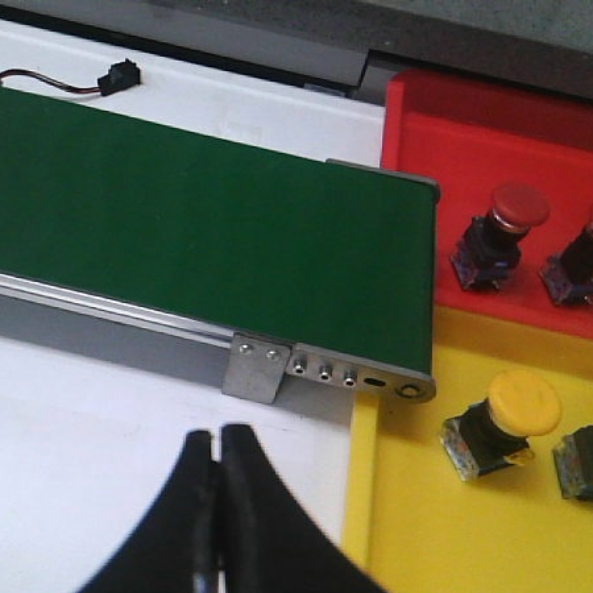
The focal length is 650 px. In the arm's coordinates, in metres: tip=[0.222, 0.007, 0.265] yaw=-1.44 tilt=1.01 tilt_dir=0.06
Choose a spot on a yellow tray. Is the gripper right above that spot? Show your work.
Yellow tray: pixel (492, 552)
Spot straight below the gripper: below the picture
Error right in the picture ≈ 0.173 m
Error up in the picture ≈ 0.063 m
Picture right, in the arm's axes = (cos(yaw), sin(yaw)) = (cos(-1.44), sin(-1.44)) = (0.130, -0.991)
Picture up, in the arm's axes = (-sin(yaw), cos(yaw)) = (0.991, 0.130)
Move = error right × picture right + error up × picture up = 0.173 × (0.130, -0.991) + 0.063 × (0.991, 0.130) = (0.085, -0.163) m
New position = tip + move = (0.222, 0.007) + (0.085, -0.163) = (0.307, -0.156) m
Length of the move = √(0.085² + (-0.163)²) = 0.184 m
Lined up (within 0.02 m)? 0.184 ≥ 0.02, so no
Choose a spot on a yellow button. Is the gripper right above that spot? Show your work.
Yellow button: pixel (525, 405)
Spot straight below the gripper: below the picture
Error right in the picture ≈ 0.172 m
Error up in the picture ≈ 0.114 m
Picture right, in the arm's axes = (cos(yaw), sin(yaw)) = (cos(-1.44), sin(-1.44)) = (0.130, -0.991)
Picture up, in the arm's axes = (-sin(yaw), cos(yaw)) = (0.991, 0.130)
Move = error right × picture right + error up × picture up = 0.172 × (0.130, -0.991) + 0.114 × (0.991, 0.130) = (0.135, -0.156) m
New position = tip + move = (0.222, 0.007) + (0.135, -0.156) = (0.357, -0.149) m
Length of the move = √(0.135² + (-0.156)²) = 0.206 m
Lined up (within 0.02 m)? 0.206 ≥ 0.02, so no
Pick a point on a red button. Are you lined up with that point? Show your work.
Red button: pixel (522, 204)
Spot straight below the gripper: below the picture
Error right in the picture ≈ 0.211 m
Error up in the picture ≈ 0.257 m
Picture right, in the arm's axes = (cos(yaw), sin(yaw)) = (cos(-1.44), sin(-1.44)) = (0.130, -0.991)
Picture up, in the arm's axes = (-sin(yaw), cos(yaw)) = (0.991, 0.130)
Move = error right × picture right + error up × picture up = 0.211 × (0.130, -0.991) + 0.257 × (0.991, 0.130) = (0.282, -0.176) m
New position = tip + move = (0.222, 0.007) + (0.282, -0.176) = (0.504, -0.169) m
Length of the move = √(0.282² + (-0.176)²) = 0.332 m
Lined up (within 0.02 m)? 0.332 ≥ 0.02, so no
